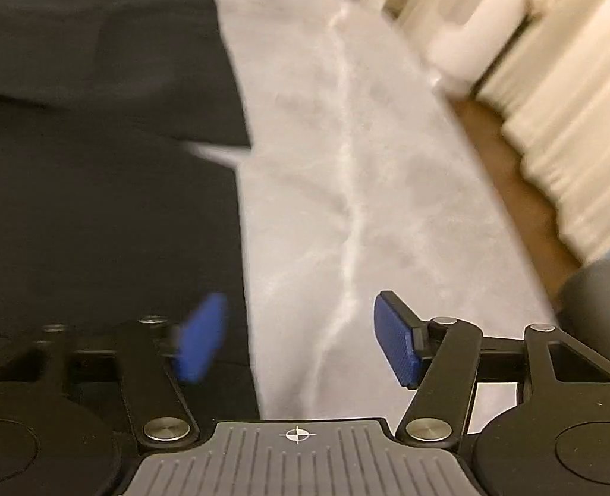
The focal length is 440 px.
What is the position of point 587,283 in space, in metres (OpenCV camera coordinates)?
(0.389, 0.057, 0.526)

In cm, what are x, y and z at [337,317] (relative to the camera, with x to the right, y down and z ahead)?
(1.4, 3.1, 19.3)

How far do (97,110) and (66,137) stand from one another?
26mm

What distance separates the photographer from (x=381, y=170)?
0.271m

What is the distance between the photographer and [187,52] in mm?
266

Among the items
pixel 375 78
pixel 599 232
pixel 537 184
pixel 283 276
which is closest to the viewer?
pixel 283 276

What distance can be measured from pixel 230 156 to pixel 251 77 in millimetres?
82

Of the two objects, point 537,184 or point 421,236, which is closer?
point 421,236

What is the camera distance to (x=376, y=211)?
24.6 centimetres

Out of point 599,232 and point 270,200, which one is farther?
point 599,232

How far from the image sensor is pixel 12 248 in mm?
147

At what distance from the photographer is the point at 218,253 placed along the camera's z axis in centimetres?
18.8

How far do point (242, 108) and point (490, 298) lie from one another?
184 millimetres

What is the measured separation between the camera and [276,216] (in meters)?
0.214

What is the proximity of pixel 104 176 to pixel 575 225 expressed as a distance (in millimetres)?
1444

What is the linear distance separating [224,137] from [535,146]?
4.906 ft

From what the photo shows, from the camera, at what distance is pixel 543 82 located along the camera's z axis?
4.405ft

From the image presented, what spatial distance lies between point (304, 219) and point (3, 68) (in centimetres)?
19.2

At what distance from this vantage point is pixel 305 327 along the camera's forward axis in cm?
18.5

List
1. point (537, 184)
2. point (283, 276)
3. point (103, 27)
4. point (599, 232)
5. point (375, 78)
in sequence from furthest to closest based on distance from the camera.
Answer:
point (537, 184), point (599, 232), point (375, 78), point (103, 27), point (283, 276)

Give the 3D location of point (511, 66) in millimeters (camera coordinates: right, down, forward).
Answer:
(793, -675, 1470)

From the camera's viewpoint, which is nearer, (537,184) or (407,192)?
(407,192)

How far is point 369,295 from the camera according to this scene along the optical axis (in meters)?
0.208
